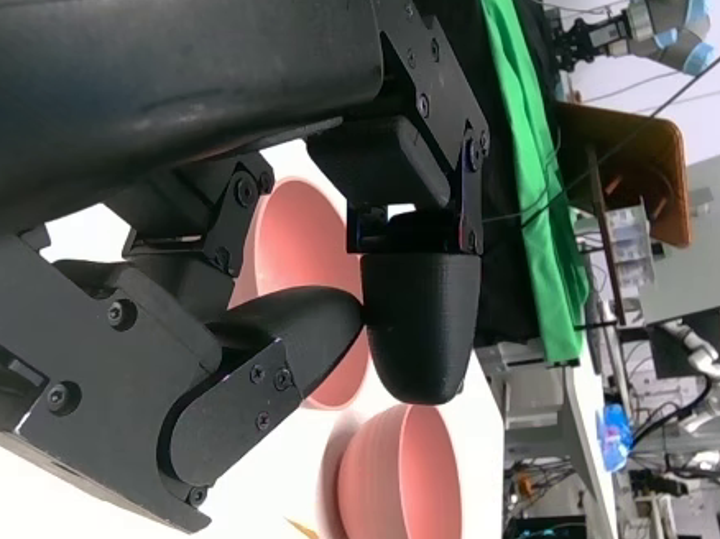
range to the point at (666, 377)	301.5 cm.
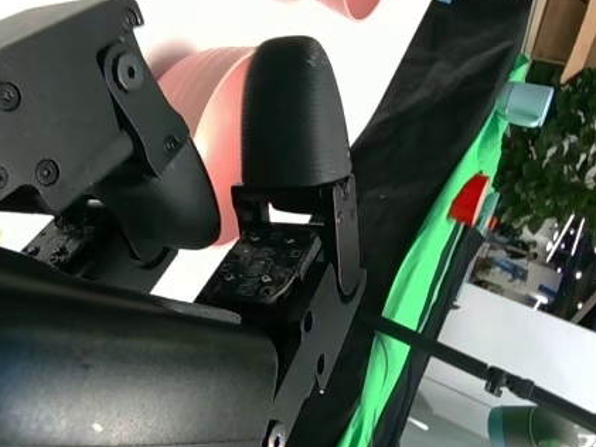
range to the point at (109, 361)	6.8 cm.
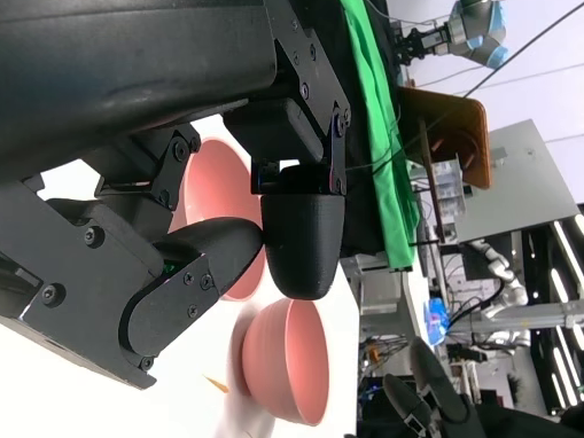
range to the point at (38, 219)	7.4 cm.
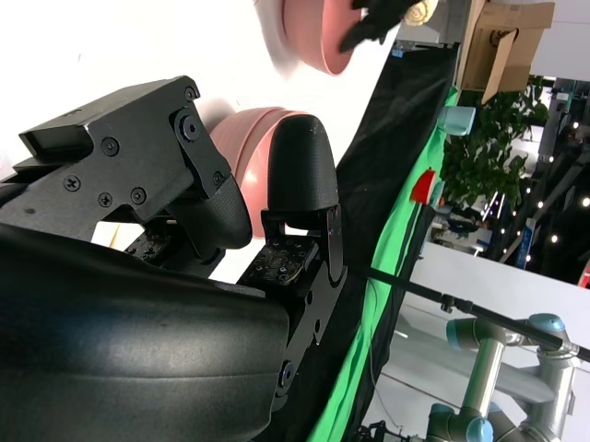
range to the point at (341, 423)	93.7 cm.
